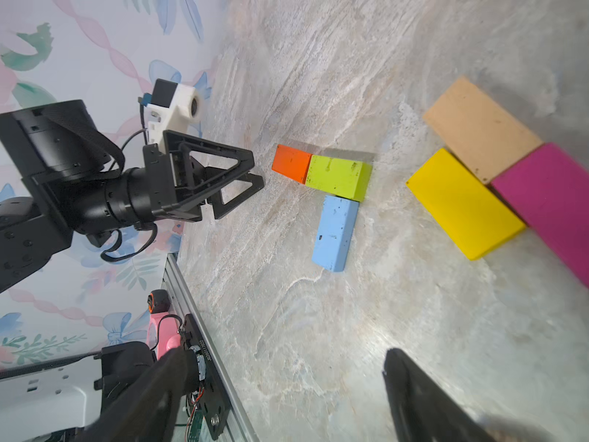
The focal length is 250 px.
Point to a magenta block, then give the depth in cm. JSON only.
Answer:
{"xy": [577, 218], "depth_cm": 11.6}

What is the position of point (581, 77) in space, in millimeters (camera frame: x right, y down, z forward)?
(146, -68, 129)

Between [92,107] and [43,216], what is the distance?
1.113ft

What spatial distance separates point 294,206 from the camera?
28.3cm

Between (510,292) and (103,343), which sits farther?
(103,343)

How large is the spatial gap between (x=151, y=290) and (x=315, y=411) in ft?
1.854

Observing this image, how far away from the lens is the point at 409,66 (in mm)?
196

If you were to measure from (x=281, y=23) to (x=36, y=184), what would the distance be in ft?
1.062

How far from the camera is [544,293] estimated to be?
0.434ft

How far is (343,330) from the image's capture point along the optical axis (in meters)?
0.221

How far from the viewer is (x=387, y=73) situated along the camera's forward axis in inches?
8.20

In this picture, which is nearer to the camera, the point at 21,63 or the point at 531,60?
the point at 531,60

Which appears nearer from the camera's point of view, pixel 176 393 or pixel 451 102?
pixel 176 393

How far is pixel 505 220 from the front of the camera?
135 millimetres

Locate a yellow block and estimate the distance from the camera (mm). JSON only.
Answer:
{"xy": [463, 202], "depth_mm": 149}

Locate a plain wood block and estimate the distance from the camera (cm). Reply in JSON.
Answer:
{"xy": [480, 128], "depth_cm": 14.6}

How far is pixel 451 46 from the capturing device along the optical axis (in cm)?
17.5

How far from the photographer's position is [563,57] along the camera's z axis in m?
0.135

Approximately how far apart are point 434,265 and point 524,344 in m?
0.056

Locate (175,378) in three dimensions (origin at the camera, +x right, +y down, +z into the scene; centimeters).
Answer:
(-4.2, 5.2, 8.6)
